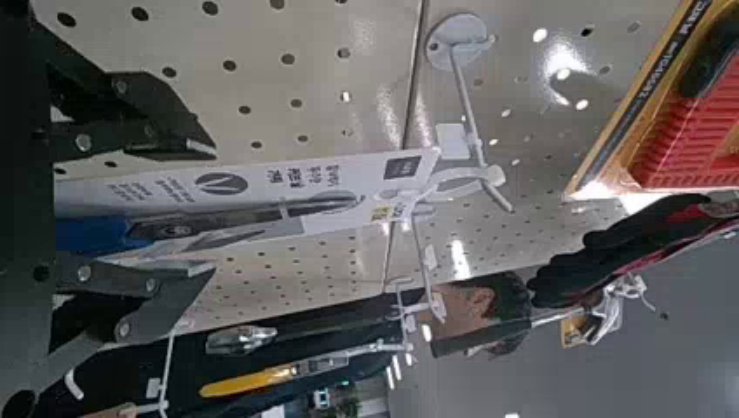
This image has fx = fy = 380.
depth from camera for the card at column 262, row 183 13.2 cm.
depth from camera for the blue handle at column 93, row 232 13.7 cm.
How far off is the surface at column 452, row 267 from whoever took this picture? 48.9 cm.
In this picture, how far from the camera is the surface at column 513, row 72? 23.0 cm.
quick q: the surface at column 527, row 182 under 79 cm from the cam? Yes.
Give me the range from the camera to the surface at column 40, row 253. 6.7 cm.
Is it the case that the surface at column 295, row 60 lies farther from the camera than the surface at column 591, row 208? No.
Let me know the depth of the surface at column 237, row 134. 22.8 cm.
